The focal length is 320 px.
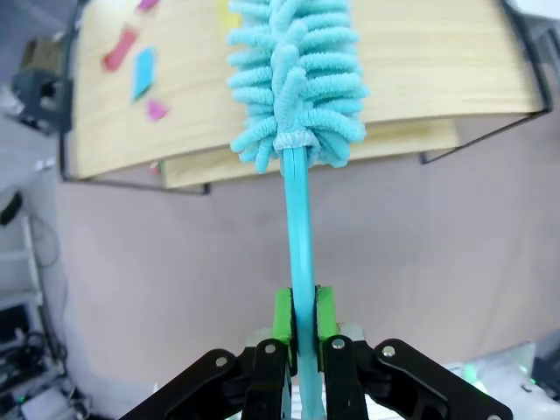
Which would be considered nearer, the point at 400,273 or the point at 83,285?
the point at 400,273

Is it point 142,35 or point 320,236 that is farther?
point 320,236

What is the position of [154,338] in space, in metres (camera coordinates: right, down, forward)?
(-0.272, 0.258, 0.597)

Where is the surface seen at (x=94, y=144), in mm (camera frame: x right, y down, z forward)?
(-159, -60, 231)

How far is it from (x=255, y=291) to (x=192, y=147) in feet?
1.295

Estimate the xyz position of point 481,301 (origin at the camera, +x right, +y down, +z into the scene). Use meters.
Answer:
(0.381, 0.166, 0.515)

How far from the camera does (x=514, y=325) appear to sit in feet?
1.659

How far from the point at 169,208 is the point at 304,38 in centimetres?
51.5

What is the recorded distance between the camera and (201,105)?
0.218 m

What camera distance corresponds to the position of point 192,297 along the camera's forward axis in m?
0.582

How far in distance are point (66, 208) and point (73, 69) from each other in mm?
501

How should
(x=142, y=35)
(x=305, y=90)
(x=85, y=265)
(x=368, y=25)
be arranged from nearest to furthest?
(x=305, y=90) → (x=368, y=25) → (x=142, y=35) → (x=85, y=265)

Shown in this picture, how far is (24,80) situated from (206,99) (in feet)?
5.856

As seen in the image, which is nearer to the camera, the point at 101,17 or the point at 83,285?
the point at 101,17

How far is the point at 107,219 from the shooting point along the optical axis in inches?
23.61

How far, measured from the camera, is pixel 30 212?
1.635 metres

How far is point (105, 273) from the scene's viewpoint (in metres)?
0.605

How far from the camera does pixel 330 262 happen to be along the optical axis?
0.549 metres

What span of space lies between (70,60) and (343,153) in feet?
0.923

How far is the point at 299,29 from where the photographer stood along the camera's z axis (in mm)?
121

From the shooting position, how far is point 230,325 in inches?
22.62

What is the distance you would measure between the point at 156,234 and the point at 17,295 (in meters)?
1.742

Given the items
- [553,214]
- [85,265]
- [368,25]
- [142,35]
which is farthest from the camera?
[85,265]
